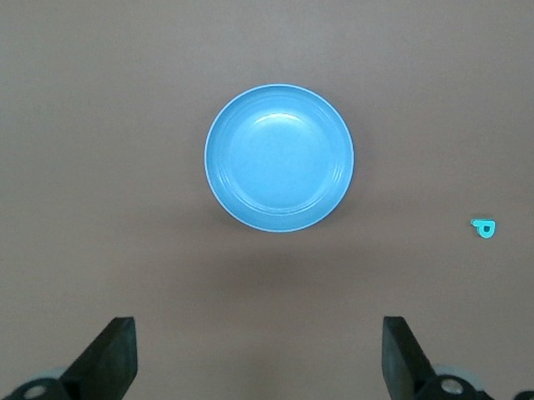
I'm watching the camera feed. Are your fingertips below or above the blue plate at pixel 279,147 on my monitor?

In the 2D image, the fingertips are below the blue plate at pixel 279,147.

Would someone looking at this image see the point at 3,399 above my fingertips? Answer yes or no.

No.

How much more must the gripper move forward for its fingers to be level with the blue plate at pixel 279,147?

0.41 m from the fingertips.

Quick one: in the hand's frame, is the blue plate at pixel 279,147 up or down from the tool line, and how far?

Go 0.06 m up.

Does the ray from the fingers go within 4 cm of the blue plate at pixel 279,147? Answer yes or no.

no

